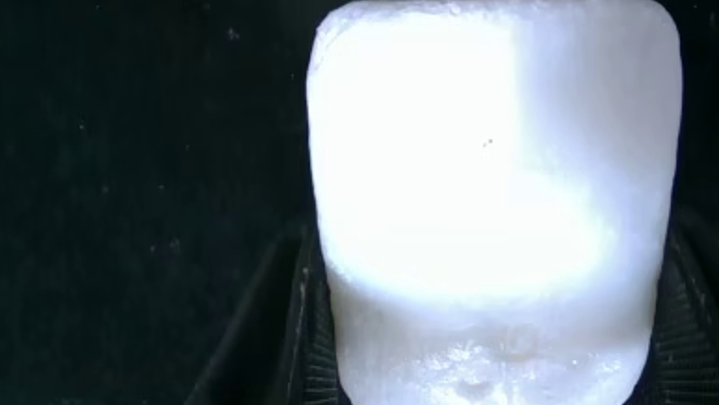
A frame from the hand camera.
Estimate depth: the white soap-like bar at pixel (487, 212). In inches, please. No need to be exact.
4 inches
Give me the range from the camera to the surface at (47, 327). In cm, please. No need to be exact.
14 centimetres
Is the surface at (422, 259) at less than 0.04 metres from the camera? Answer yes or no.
no
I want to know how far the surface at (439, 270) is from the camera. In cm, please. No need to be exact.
10 centimetres
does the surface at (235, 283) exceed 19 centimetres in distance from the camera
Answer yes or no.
no
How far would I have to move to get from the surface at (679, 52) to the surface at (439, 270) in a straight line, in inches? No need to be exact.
2 inches
